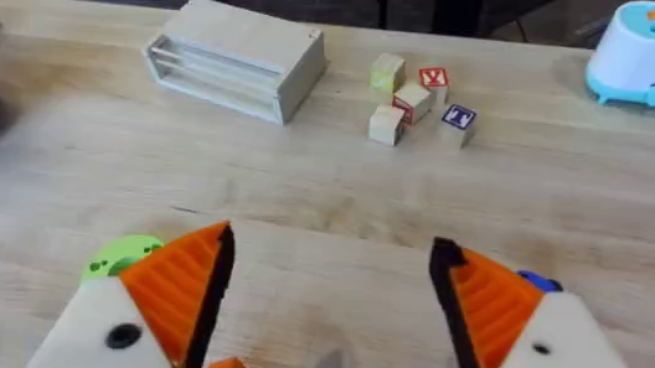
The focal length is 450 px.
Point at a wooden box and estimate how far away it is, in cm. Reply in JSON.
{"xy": [236, 56], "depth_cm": 51.3}
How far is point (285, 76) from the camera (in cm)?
48.8
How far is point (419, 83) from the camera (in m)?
0.51
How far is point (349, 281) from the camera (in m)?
0.42
